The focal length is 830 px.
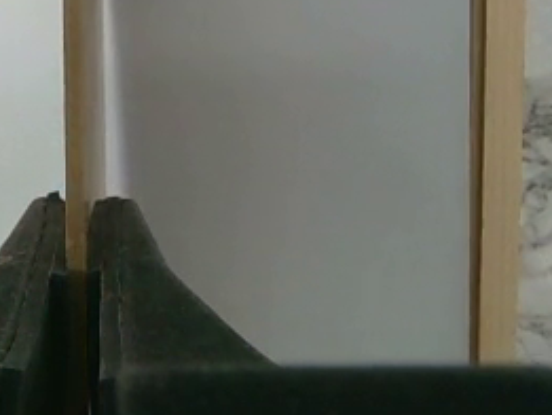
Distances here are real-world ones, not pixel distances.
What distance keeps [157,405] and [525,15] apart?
0.36 m

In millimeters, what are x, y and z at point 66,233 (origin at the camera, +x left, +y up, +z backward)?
(30, -4, -117)

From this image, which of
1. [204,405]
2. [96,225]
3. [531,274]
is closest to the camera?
[204,405]

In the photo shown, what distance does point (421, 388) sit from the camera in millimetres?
36

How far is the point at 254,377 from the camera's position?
35 mm

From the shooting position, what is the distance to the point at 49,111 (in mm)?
423

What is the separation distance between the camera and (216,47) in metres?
0.40

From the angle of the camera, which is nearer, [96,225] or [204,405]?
[204,405]

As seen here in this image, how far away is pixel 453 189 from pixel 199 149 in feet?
0.39

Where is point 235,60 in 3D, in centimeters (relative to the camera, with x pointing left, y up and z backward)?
(1.9, 7.1, -39.8)

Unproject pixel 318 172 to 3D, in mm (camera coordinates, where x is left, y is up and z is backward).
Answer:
(-19, 17, -403)

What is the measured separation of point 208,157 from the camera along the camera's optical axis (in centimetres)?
41.1

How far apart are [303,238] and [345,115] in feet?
0.20

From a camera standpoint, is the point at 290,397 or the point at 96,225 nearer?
the point at 290,397

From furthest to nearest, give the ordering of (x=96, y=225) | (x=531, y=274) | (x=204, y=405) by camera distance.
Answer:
(x=531, y=274) > (x=96, y=225) > (x=204, y=405)

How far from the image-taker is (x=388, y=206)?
0.40 m

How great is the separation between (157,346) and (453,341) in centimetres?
34.3

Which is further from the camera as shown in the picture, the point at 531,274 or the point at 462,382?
the point at 531,274

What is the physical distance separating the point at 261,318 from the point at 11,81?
17.8 cm

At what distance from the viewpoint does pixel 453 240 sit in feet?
1.31

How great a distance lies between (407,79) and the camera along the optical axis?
386 mm

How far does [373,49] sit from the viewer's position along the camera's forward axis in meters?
0.39

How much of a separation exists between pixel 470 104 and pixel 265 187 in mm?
100
